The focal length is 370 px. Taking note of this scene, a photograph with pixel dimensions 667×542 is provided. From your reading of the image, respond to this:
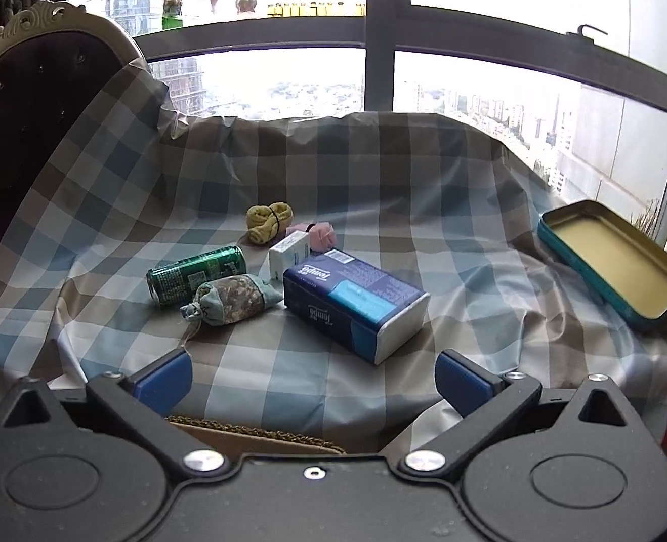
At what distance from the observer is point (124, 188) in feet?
2.338

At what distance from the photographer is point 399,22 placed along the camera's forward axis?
0.769 meters

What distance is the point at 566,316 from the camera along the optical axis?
462 millimetres

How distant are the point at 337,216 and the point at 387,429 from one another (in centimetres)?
47.1

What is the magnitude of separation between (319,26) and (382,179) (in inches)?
16.90

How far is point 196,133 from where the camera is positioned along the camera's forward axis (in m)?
0.737

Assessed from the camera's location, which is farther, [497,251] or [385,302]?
[497,251]

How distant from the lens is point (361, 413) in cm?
37.2

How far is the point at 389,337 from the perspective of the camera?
0.419 metres

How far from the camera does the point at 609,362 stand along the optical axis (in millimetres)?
410

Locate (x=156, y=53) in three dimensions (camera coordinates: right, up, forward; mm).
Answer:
(-475, 589, 821)

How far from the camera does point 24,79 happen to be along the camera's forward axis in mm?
545

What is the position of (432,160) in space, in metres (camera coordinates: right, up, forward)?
(0.208, 0.229, 0.747)

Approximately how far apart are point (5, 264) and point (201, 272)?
1.424ft

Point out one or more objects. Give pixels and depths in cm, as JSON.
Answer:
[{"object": "floral pouch", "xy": [231, 302], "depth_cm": 48.4}, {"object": "open teal tin", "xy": [616, 266], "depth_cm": 55.8}, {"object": "dark chair", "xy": [34, 94], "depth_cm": 57.1}]

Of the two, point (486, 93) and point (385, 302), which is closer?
point (385, 302)

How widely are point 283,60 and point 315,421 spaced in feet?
2.964

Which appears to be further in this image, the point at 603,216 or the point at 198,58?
the point at 198,58
